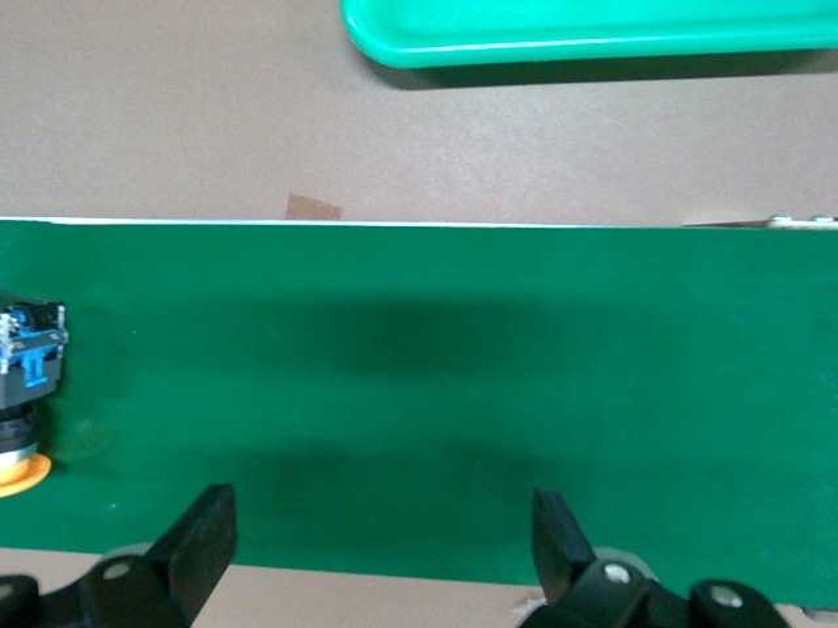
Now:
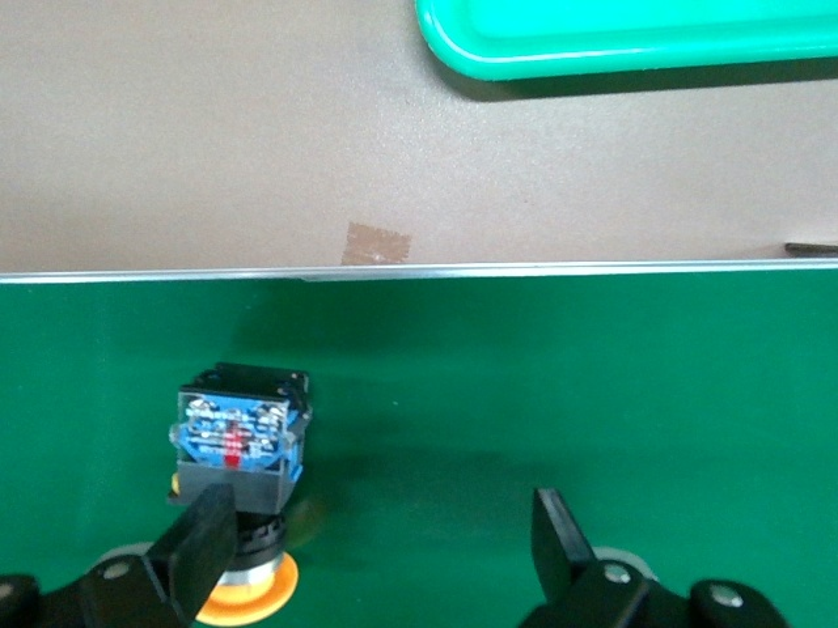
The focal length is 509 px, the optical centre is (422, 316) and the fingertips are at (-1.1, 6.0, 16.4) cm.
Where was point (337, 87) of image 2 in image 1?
[281, 74]
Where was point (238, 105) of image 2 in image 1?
[197, 88]
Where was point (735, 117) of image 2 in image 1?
[631, 108]
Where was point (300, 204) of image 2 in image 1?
[246, 176]
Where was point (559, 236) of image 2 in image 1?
[474, 211]
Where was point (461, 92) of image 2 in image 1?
[388, 81]
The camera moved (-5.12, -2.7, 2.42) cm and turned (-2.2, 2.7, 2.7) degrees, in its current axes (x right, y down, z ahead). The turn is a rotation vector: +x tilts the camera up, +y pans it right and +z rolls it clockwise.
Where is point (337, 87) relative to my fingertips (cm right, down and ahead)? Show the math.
Same point in image 1: (281, 74)
Lens distortion: small
With the camera's turn undone = (281, 74) rotated by (2.2, -2.7, -2.7) degrees = (240, 53)
Shift in x = 240 - 337 = -97 px
Pixels from centre = 240 - 422 = -182 px
Depth = (focal length · move right - pixels from centre · move ahead) / shift = (509 · (-5.12) - (-182) · 2.42) / (-97) = (-2606.08 - (-440.44)) / (-97) = -2165.64 / (-97) = 22.3 cm
Right of the camera = (x - centre x) · depth / focal length = (337 - 422) · 22.3 / 509 = -3.7 cm
Down from the camera = (y - centre y) · depth / focal length = (87 - 316) · 22.3 / 509 = -10.0 cm
From the fingertips = (right, down, depth) - fingertips = (-3.7, -10.0, 22.3) - (-1.1, 6.0, 16.4) = (-2.6, -16.0, 5.9) cm
Between the fingers? no
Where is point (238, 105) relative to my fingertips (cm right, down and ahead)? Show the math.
Same point in image 1: (197, 88)
Lens distortion: small
With the camera's turn undone = (197, 88) rotated by (2.2, -2.7, -2.7) degrees = (152, 70)
Shift in x = 152 - 238 = -86 px
Pixels from centre = 152 - 422 = -270 px
Depth = (focal length · move right - pixels from centre · move ahead) / shift = (509 · (-5.12) - (-270) · 2.42) / (-86) = (-2606.08 - (-653.4)) / (-86) = -1952.68 / (-86) = 22.7 cm
Right of the camera ≈ -8.3 cm
Down from the camera ≈ -9.6 cm
From the fingertips = (right, down, depth) - fingertips = (-8.3, -9.6, 22.7) - (-1.1, 6.0, 16.4) = (-7.2, -15.6, 6.3) cm
Between the fingers? no
